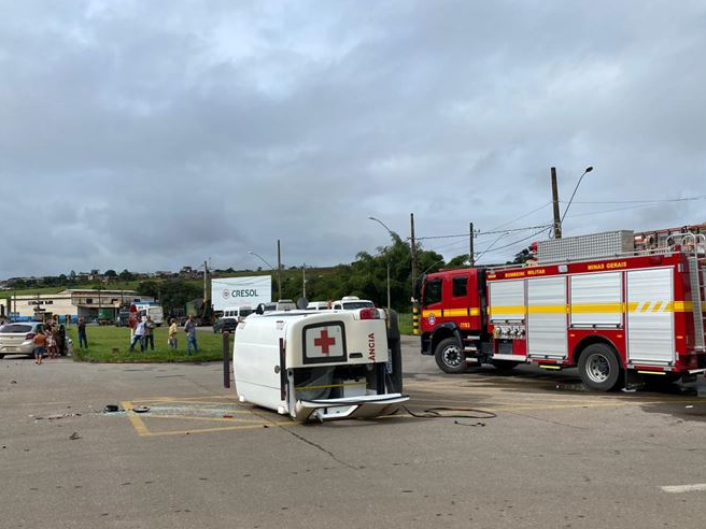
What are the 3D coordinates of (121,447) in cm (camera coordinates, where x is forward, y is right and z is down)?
(862, -297, 235)

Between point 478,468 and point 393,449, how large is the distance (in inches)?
53.9

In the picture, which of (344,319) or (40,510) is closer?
(40,510)

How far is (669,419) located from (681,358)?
2.48 meters

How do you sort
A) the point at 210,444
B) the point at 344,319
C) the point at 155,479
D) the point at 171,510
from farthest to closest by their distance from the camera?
the point at 344,319
the point at 210,444
the point at 155,479
the point at 171,510

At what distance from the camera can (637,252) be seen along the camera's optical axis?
13.4m

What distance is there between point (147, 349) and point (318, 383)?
779 inches

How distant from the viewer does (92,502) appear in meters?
6.08

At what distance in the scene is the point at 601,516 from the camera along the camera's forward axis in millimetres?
5402

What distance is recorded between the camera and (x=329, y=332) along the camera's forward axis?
10.4 metres

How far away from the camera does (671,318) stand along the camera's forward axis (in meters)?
12.6

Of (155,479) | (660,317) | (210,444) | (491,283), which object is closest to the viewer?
(155,479)

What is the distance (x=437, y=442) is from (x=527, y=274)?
26.2 ft

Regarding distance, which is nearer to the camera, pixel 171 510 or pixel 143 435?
pixel 171 510

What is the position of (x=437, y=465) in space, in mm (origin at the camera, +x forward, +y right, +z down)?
(7367, 933, 2215)

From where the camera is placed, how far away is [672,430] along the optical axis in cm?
944

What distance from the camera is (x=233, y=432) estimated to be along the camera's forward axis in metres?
9.61

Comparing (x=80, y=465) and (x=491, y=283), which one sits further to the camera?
(x=491, y=283)

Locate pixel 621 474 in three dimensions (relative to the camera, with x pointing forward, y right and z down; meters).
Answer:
(6.82, 2.75, 2.16)

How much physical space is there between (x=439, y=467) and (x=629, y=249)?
8572 millimetres

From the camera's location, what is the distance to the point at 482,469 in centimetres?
712

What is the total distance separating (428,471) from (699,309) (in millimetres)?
8128

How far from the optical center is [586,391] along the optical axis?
1417cm
